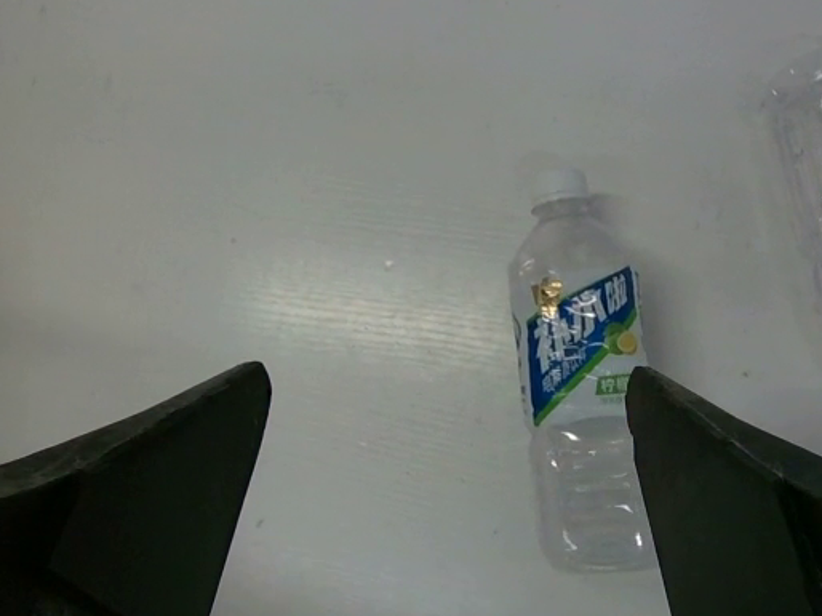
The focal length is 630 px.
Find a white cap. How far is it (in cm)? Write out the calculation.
Location: (555, 184)
Edges: (532, 190), (585, 180)
Size in pixels = √((585 - 532)² + (190 - 180)²) = 54 px
Physical size ≈ 2.8 cm
Distance = focal length × physical size / size in pixels = 630 × 2.8 / 54 = 32.7 cm
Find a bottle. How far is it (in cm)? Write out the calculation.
Location: (573, 282)
Edges: (562, 169), (602, 569)
Size in pixels = √((602 - 562)² + (569 - 169)²) = 402 px
Physical size ≈ 19.6 cm
Distance = focal length × physical size / size in pixels = 630 × 19.6 / 402 = 30.7 cm
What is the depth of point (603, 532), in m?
0.289
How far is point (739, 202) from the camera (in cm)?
33.9
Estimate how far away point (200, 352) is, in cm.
39.8
